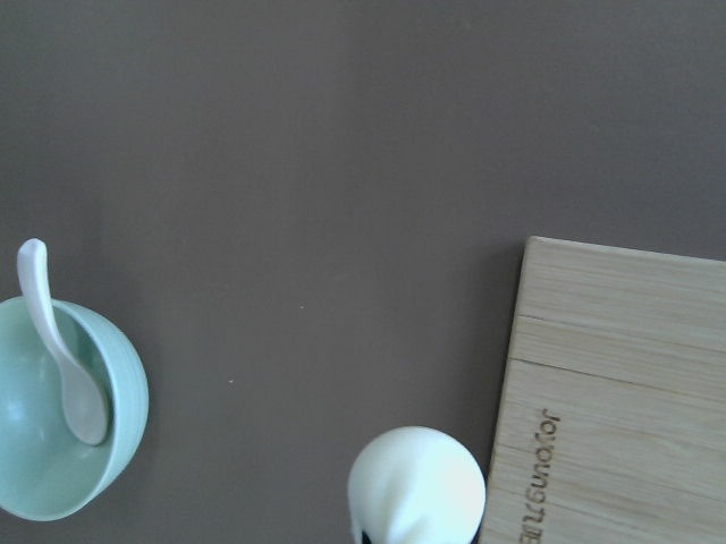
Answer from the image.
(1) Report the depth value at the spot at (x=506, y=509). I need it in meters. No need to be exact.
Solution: 0.27 m
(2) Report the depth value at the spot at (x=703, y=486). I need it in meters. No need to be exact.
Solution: 0.24 m
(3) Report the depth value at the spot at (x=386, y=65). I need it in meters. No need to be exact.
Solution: 0.31 m
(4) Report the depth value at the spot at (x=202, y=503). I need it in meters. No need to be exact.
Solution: 0.34 m
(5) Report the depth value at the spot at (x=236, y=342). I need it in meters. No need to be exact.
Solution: 0.34 m
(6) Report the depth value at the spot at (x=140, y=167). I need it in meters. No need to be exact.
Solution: 0.36 m
